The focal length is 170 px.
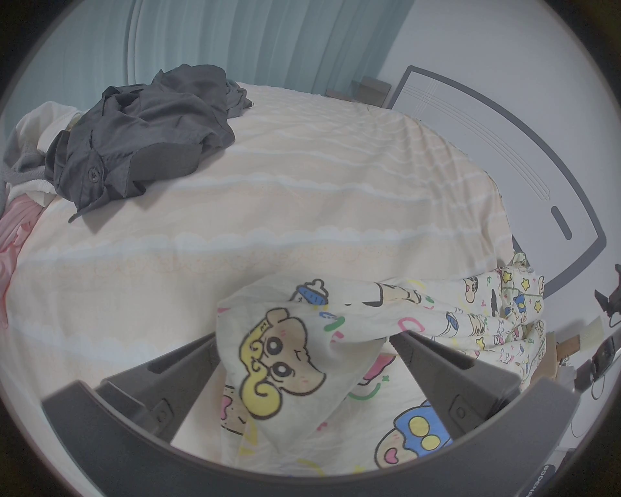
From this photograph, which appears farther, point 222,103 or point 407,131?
point 407,131

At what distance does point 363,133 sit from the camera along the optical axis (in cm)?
42.4

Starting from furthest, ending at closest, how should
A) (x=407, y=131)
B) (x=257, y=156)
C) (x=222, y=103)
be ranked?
(x=407, y=131)
(x=222, y=103)
(x=257, y=156)

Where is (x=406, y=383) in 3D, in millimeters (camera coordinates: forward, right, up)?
(78, 61, -84)

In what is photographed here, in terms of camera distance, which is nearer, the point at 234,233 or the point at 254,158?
the point at 234,233

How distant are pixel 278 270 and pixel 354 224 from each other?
0.093 m

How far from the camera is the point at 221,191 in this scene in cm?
14.6

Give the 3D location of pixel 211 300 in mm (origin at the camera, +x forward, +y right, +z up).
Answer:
(92, -61, -32)

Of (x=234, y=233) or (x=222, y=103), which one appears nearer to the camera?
(x=234, y=233)

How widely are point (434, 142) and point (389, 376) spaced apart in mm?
704

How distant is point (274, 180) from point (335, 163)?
0.376 feet

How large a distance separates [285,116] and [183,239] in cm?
38.3

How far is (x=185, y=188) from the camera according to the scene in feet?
0.446

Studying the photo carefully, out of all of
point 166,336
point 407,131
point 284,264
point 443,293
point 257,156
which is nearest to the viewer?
point 166,336

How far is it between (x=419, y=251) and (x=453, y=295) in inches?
2.48

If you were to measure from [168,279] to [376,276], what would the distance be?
0.520ft

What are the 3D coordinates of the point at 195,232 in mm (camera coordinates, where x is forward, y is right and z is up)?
(115, -88, 12)

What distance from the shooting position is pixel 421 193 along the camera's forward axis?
0.274 meters

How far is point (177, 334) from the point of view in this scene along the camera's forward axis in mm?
75

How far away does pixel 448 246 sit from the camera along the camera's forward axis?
0.661ft

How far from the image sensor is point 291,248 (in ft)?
0.424

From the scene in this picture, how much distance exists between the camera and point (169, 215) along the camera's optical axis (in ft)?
0.379

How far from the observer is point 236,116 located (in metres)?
0.273
